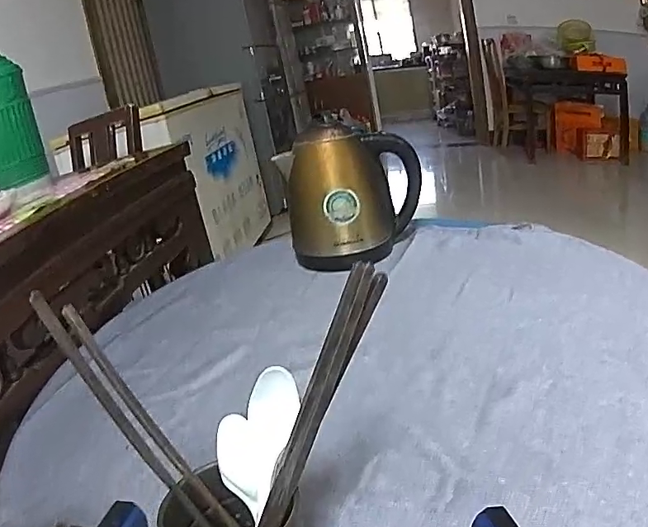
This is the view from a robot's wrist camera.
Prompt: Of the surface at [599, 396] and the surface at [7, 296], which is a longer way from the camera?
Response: surface at [7, 296]

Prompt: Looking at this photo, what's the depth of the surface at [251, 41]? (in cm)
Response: 285.5

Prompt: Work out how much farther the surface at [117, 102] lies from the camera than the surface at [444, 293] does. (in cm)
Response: 191.8

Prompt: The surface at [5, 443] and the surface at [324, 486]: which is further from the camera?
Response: surface at [5, 443]

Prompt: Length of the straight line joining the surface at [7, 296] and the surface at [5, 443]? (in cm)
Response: 19.4

